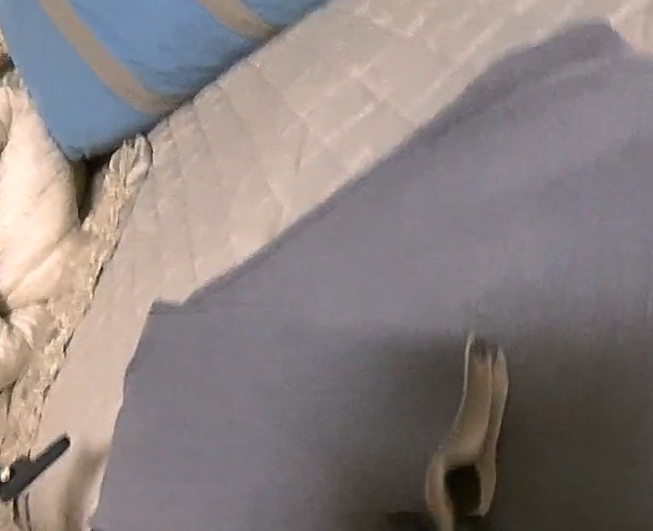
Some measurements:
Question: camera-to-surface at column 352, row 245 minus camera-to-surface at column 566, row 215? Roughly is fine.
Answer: 3 inches

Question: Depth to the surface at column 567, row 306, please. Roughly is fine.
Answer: 7 inches

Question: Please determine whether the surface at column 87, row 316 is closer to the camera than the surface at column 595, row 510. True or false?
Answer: false

